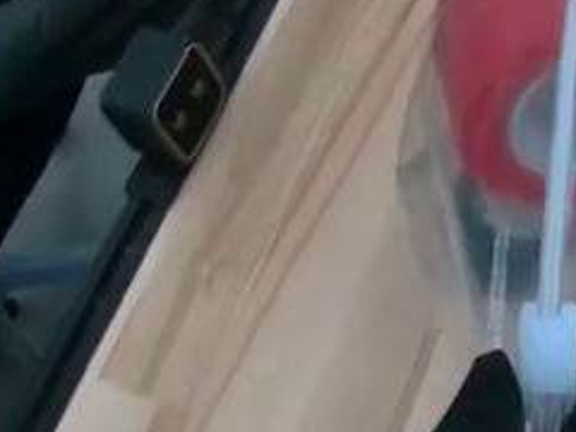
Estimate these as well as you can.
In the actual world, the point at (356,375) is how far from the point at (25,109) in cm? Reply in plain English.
Close to 48 cm.

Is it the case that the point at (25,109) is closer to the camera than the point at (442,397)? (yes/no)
No.

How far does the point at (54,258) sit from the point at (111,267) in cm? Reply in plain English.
Estimated: 85 cm.

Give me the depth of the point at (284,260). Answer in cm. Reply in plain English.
37 cm from the camera.

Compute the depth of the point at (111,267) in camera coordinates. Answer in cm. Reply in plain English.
38 cm, roughly.

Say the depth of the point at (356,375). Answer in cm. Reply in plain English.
Depth: 34 cm.

